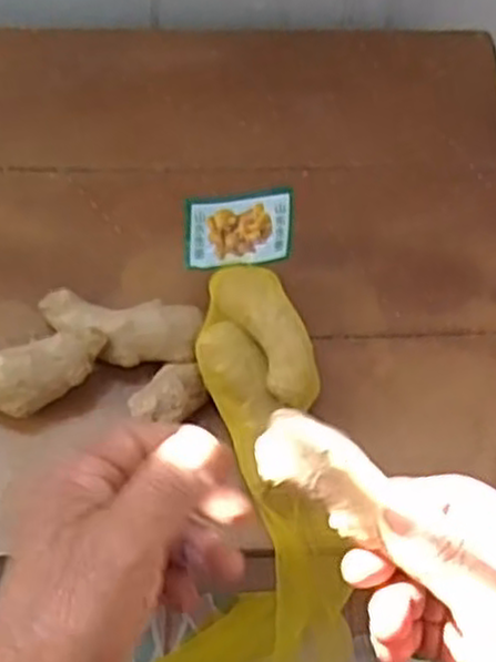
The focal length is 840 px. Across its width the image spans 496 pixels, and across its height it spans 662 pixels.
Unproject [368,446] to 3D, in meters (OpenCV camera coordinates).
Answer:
(0.062, 0.059, 0.428)

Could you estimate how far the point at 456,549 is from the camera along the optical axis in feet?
0.933

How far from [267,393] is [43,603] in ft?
0.581

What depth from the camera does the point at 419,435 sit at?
432 millimetres

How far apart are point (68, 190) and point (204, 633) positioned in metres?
0.444

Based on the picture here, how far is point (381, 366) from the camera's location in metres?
0.452

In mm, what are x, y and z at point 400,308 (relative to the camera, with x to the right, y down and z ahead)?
(84, -12, 469)

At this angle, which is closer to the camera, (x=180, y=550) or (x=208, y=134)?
(x=180, y=550)

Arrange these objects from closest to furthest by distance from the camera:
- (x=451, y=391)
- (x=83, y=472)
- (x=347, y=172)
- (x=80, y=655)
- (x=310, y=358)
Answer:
(x=80, y=655), (x=83, y=472), (x=310, y=358), (x=451, y=391), (x=347, y=172)

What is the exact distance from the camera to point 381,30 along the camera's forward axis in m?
0.577

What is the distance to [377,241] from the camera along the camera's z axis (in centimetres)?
49.0

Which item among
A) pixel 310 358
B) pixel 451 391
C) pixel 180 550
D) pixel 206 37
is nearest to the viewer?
pixel 180 550

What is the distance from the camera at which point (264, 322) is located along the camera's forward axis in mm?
403

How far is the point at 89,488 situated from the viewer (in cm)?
28.1

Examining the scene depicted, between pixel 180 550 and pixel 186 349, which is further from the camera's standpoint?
pixel 186 349

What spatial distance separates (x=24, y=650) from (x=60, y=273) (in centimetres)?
26.9

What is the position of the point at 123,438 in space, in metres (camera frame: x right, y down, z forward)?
(-0.046, 0.040, 0.309)

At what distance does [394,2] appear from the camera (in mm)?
587

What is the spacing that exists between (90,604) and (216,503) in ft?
0.279

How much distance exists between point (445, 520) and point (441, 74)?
1.122 ft

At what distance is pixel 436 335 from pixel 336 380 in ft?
0.206

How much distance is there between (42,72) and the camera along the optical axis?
0.537 m

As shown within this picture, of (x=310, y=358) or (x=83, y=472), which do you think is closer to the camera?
(x=83, y=472)
